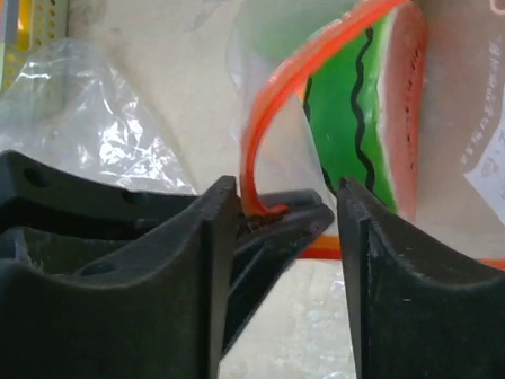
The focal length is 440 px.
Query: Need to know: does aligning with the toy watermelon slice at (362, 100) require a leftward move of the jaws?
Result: no
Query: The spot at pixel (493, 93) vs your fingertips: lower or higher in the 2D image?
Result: higher
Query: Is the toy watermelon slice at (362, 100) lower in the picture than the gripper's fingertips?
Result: no
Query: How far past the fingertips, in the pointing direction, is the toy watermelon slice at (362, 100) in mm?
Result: roughly 84 millimeters
